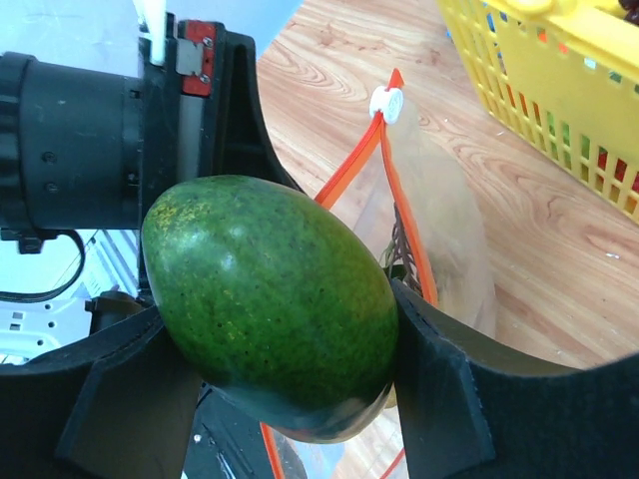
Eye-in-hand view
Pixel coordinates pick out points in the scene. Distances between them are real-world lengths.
[INFO] straight-line distance the point at column 493, row 231 to the point at column 145, row 81: 14.4 in
[INFO] camera-to-point at column 145, row 81 distance: 4.4 in
[INFO] range the point at column 88, row 224 to the point at column 32, row 121: 1.4 in
[INFO] the point at column 32, row 121 vs the point at column 88, row 224 nearer: The point at column 32, row 121
[INFO] more distant of the point at column 493, row 231 / the point at column 114, row 151: The point at column 493, row 231
[INFO] depth reading for the point at column 228, row 91: 5.1 in
[INFO] the point at column 404, row 402 distance to camera: 4.4 in
